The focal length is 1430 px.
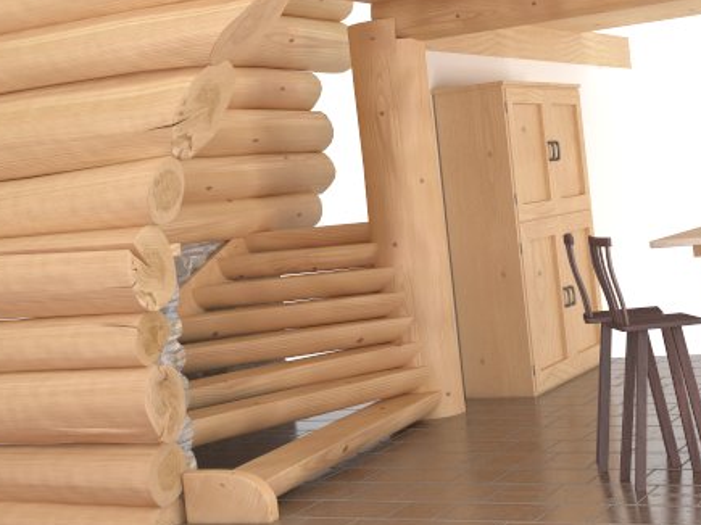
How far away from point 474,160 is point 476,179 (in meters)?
0.15

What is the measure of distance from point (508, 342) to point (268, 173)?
226cm

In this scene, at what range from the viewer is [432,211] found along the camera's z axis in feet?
34.3

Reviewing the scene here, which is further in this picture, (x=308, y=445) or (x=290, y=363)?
(x=290, y=363)

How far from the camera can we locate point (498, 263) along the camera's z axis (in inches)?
432

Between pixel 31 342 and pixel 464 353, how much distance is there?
14.1 feet

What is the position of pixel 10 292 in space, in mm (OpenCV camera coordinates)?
(-1862, 163, 7766)

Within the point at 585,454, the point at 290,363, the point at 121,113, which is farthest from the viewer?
the point at 290,363

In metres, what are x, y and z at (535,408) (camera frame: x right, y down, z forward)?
(1.33, 1.04, 10.39)

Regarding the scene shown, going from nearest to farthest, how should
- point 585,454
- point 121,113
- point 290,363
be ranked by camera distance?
point 121,113 < point 585,454 < point 290,363

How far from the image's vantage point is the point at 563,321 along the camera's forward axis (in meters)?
11.6

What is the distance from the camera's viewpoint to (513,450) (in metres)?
8.92

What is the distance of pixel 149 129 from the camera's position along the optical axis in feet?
24.4

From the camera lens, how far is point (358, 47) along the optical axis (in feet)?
34.0

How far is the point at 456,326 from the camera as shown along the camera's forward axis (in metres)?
11.2

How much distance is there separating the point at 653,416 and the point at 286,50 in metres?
4.14

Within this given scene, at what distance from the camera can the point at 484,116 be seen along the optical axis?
10919mm

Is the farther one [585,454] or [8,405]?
[585,454]

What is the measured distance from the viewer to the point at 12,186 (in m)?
7.97

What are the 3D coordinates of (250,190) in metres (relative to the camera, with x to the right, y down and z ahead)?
(-0.77, -0.55, 10.93)

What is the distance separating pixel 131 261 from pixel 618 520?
2.76 meters

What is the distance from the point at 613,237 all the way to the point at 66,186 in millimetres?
8385
